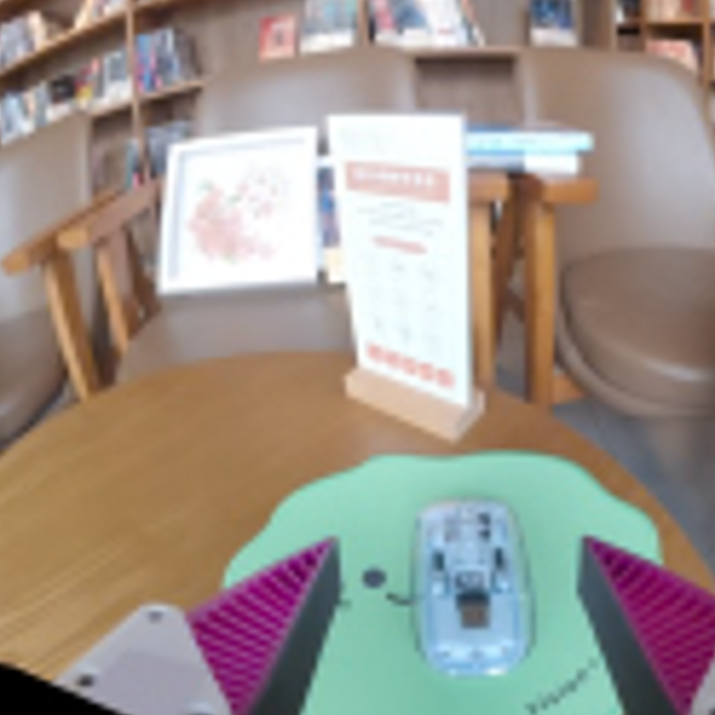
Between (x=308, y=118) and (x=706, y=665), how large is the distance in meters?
0.975

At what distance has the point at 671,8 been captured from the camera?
2.139m

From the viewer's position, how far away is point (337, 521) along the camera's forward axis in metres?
0.303

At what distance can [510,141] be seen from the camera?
58.2 cm

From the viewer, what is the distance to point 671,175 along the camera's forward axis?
2.714ft

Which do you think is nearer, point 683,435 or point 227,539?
point 227,539

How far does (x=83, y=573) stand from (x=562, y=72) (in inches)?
40.61

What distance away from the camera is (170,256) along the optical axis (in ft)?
2.812

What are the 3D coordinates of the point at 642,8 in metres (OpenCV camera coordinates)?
(1.799, -2.441, 2.416)

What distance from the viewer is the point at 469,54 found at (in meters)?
1.574

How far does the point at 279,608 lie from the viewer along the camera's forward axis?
0.379 ft

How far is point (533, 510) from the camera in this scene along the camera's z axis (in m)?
0.287

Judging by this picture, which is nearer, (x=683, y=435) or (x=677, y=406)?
(x=677, y=406)

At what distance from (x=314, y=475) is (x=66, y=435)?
0.259m

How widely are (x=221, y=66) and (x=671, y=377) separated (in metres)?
1.991

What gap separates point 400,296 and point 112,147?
7.021 feet

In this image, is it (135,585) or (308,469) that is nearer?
(135,585)

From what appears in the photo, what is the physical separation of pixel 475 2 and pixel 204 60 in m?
1.112

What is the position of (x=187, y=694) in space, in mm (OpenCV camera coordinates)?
(-36, 62, 75)

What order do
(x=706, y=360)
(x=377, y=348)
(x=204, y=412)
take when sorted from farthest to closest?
(x=706, y=360) → (x=204, y=412) → (x=377, y=348)

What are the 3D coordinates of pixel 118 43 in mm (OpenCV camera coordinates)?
(-1123, -1312, 1658)

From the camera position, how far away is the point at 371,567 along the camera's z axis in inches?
10.67

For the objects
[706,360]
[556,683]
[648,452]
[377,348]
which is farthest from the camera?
[648,452]
